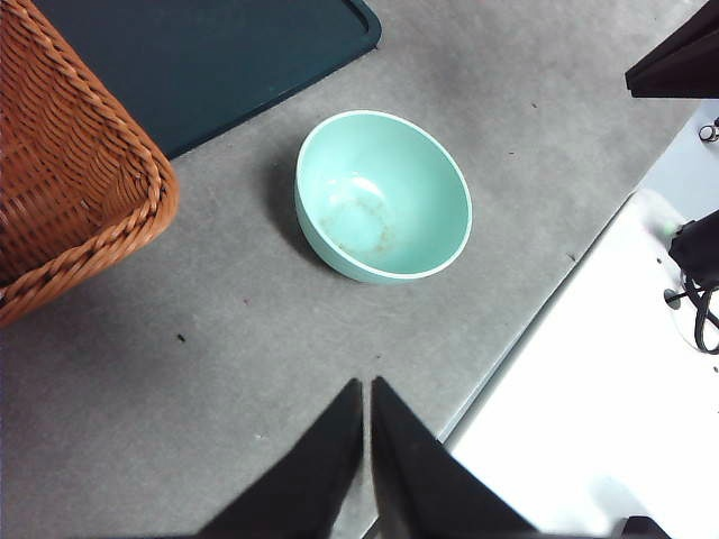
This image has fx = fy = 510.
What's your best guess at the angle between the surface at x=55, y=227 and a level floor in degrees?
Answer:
2°.
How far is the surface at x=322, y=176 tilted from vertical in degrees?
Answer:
31°.
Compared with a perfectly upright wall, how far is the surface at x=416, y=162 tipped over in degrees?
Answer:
27°.
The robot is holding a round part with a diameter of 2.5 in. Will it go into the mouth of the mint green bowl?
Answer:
Yes.
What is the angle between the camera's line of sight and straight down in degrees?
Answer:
31°.
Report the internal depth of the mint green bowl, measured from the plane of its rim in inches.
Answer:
2.0 in.
